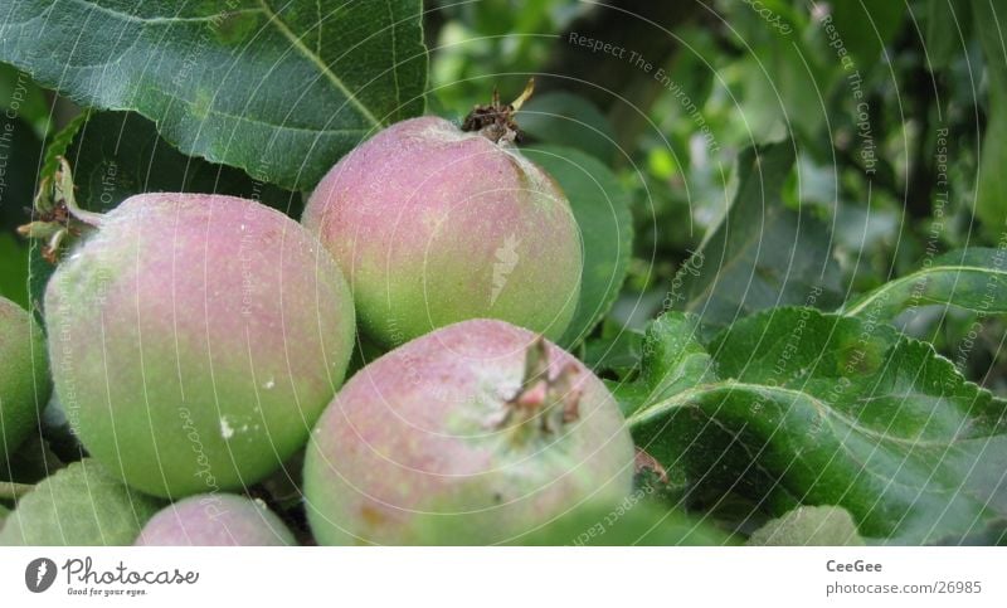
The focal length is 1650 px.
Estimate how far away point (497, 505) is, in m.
0.20
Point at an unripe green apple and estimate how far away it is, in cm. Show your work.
Location: (196, 340)
Opposite edges: (86, 446), (310, 234)
Apparent size = √((310 - 86)² + (446 - 234)²) = 308 px
Real size ≈ 4.0 cm
Depth = focal length · real size / apparent size = 1650 · 4.0 / 308 = 21.4 cm
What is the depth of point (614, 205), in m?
0.31
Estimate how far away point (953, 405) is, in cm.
24.3
